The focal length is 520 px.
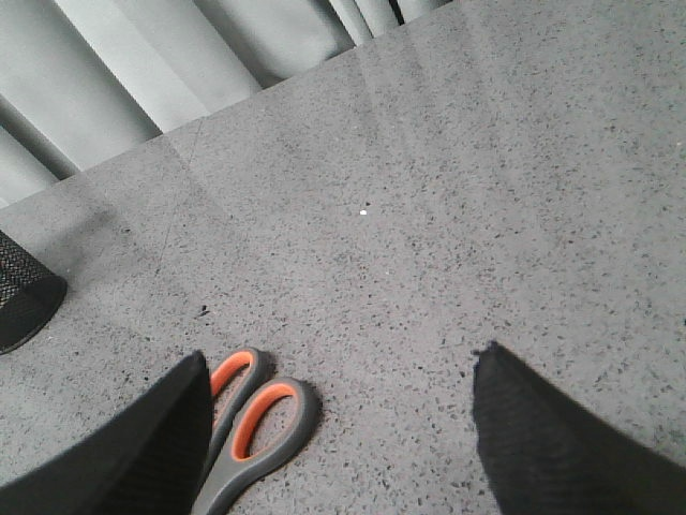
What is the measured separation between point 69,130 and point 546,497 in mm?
640

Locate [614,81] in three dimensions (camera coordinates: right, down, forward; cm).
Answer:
(16.6, -10.3, 32.9)

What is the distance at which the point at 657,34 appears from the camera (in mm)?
341

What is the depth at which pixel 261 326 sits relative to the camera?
1.054 feet

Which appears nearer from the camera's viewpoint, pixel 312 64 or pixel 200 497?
pixel 200 497

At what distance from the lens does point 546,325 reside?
9.43 inches

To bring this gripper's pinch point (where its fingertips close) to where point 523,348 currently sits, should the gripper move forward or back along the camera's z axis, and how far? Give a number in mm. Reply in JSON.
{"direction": "forward", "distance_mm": 120}

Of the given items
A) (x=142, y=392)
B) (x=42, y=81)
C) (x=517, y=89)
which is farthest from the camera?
(x=42, y=81)

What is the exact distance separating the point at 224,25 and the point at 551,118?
369mm

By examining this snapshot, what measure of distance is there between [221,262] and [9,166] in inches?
16.13

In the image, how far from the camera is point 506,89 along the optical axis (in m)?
0.37

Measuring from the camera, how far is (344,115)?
17.74 inches

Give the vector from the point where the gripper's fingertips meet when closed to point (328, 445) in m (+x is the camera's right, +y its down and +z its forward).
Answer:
(-0.009, 0.062, 0.130)

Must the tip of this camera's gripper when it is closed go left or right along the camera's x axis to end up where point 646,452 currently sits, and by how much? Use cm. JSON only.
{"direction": "right", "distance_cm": 4.1}

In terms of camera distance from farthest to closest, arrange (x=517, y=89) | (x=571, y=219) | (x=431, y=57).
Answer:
1. (x=431, y=57)
2. (x=517, y=89)
3. (x=571, y=219)

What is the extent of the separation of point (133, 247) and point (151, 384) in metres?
0.17

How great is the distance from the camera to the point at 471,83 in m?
0.40

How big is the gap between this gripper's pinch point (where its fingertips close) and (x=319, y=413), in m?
0.15

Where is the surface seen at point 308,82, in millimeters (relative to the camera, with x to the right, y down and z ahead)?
(-39, -164, 525)

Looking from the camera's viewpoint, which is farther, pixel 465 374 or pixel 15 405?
pixel 15 405

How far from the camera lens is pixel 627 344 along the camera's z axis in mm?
218

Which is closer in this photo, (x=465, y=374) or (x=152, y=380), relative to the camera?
(x=465, y=374)

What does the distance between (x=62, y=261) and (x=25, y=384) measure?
5.66 inches

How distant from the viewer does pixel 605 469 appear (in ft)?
0.22

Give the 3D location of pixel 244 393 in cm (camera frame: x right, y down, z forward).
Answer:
(-5.4, 7.8, 28.1)

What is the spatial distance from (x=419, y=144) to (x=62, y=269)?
1.135 feet

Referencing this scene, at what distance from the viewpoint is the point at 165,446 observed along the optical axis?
0.278ft
